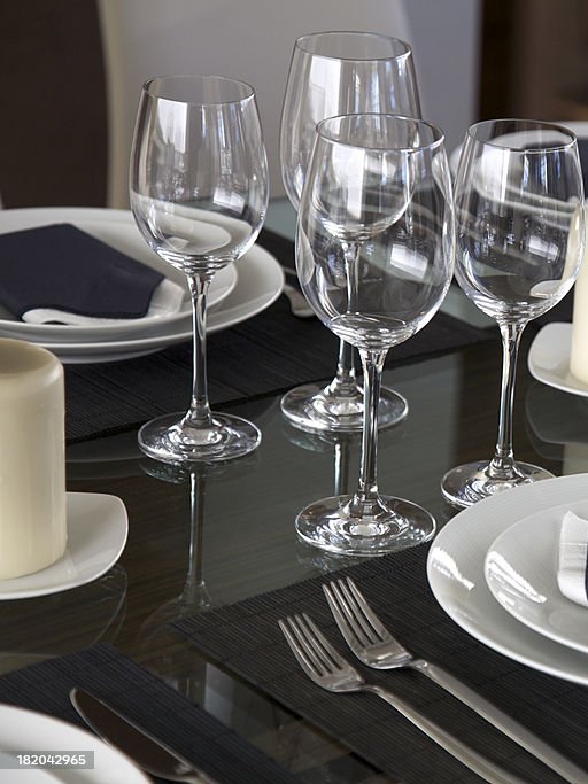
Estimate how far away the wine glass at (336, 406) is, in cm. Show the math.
Edge pixels: (351, 32), (351, 433)
True span ≈ 23.6 cm
Span in the image = 433 − 32 = 401 px
Focal length ≈ 3110 px
Depth = focal length × true span / span in the image = 3110 × 23.6 / 401 = 183.0 cm
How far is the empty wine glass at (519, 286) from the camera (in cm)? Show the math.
Edge pixels: (524, 118), (507, 488)
True span ≈ 19.8 cm
Span in the image = √((524 − 507)² + (488 − 118)²) = 370 px
Depth = focal length × true span / span in the image = 3110 × 19.8 / 370 = 166.4 cm
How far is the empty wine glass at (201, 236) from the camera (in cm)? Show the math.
Edge pixels: (196, 76), (196, 464)
True span ≈ 21.2 cm
Span in the image = 464 − 76 = 388 px
Depth = focal length × true span / span in the image = 3110 × 21.2 / 388 = 169.9 cm
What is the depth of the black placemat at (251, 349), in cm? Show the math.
Edge pixels: (67, 432), (486, 332)
True span ≈ 25.7 cm
Span in the image = √((486 − 67)² + (432 − 332)²) = 431 px
Depth = focal length × true span / span in the image = 3110 × 25.7 / 431 = 185.4 cm
